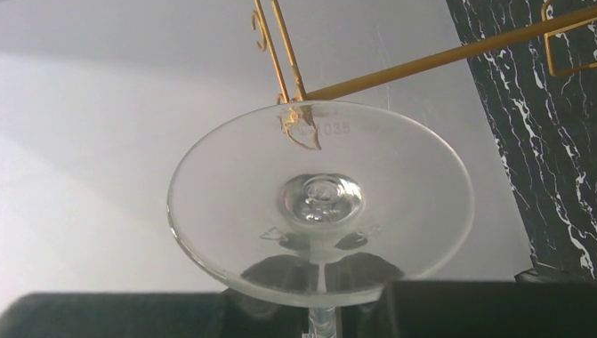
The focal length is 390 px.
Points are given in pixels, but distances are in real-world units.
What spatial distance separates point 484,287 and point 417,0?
0.780 m

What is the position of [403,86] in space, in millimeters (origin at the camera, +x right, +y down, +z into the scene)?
(194, -151, 700)

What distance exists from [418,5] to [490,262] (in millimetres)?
499

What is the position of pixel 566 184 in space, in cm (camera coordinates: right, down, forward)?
(36.3, 2.1, 49.2)

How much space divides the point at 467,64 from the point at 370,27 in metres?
0.187

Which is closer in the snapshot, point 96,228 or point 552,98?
point 552,98

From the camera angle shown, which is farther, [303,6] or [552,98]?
[303,6]

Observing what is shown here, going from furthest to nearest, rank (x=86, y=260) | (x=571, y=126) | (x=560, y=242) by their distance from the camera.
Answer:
(x=86, y=260) → (x=560, y=242) → (x=571, y=126)

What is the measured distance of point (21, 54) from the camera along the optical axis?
2.258 feet

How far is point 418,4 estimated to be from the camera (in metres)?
0.711

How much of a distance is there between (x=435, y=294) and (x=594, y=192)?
54.4 cm

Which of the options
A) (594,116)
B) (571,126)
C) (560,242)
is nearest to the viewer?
(594,116)

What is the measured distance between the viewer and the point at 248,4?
70.4cm

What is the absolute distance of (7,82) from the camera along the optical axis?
2.248 feet

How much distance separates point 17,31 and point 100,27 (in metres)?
0.132

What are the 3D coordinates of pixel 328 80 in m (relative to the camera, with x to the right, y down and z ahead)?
(0.056, -0.159, 0.698)

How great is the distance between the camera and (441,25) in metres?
0.682

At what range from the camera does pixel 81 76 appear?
68.9 cm

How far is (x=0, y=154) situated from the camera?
67.9 centimetres

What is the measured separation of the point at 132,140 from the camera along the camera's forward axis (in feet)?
2.246

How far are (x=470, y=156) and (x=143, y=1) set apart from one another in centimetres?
64.5

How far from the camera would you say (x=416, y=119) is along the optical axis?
0.699m

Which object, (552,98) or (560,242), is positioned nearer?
(552,98)
